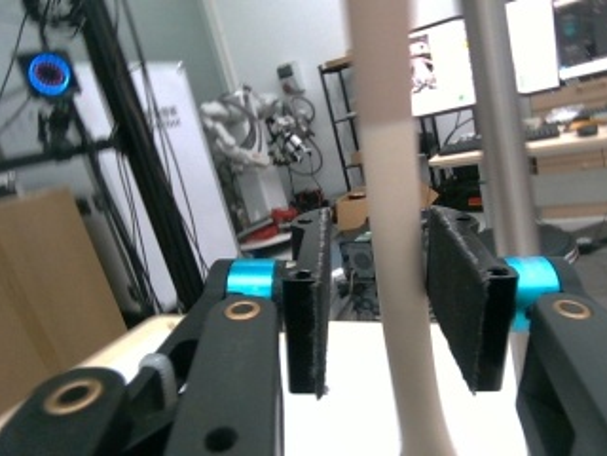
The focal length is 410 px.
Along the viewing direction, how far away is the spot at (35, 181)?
2278 mm.
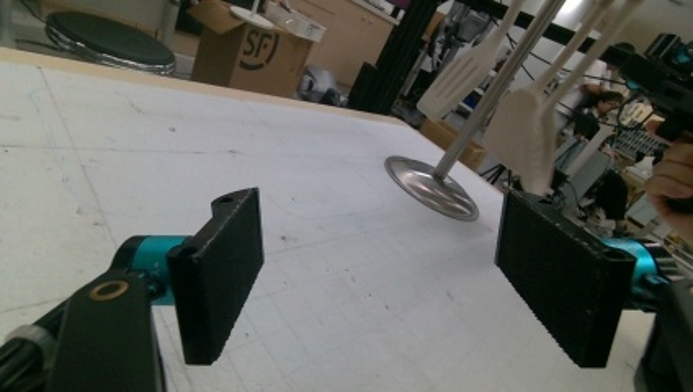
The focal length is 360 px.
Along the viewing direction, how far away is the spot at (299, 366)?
183 mm.
